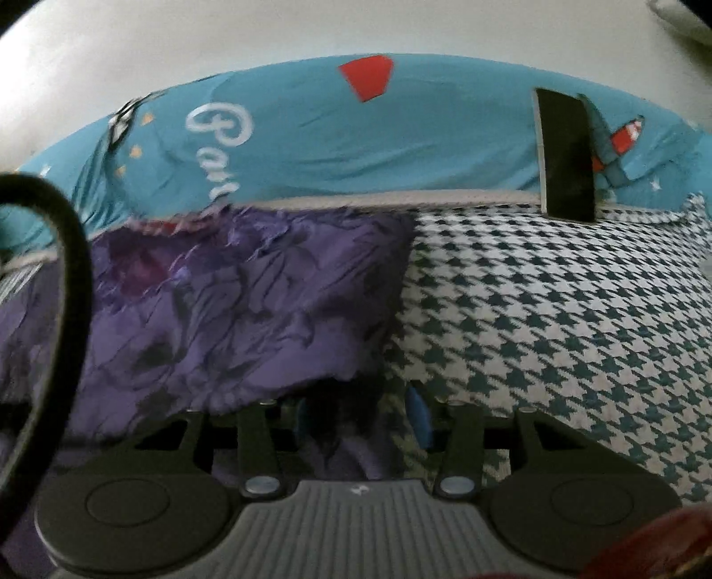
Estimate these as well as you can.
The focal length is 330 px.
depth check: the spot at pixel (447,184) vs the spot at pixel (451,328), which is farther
The spot at pixel (447,184)

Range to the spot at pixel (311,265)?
237 mm

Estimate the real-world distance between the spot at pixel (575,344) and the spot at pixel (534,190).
233 mm

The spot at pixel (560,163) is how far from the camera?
306 mm

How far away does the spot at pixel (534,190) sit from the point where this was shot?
345 mm

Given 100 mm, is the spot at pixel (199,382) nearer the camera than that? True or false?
False

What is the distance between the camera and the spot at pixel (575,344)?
198 mm

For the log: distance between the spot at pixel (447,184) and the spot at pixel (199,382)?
320 mm

